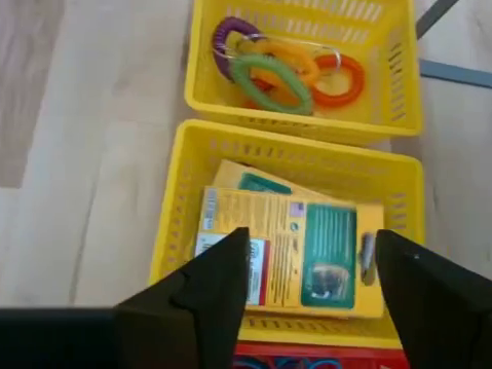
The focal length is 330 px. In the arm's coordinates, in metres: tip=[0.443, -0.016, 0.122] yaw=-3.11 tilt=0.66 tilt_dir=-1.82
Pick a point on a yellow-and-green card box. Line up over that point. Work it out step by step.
Yellow-and-green card box: pixel (293, 251)
Spot straight below the gripper: (267, 258)
Offset right in the picture ≈ 0.016 m
Offset up in the picture ≈ 0.003 m
Picture right, in the arm's axes = (cos(yaw), sin(yaw)) = (cos(-3.11), sin(-3.11)) = (-1.000, -0.032)
Picture up, in the arm's axes = (-sin(yaw), cos(yaw)) = (0.032, -1.000)
Move = offset right * picture right + offset up * picture up = 0.016 * (-1.000, -0.032) + 0.003 * (0.032, -1.000) = (-0.016, -0.004) m
Goal = tip + move = (0.443, -0.016) + (-0.016, -0.004) = (0.427, -0.020) m
Distance to move = sqrt((-0.016)^2 + (-0.004)^2) = 0.016 m
Lined up before the move (within 0.02 m)? 0.016 < 0.02, so yes
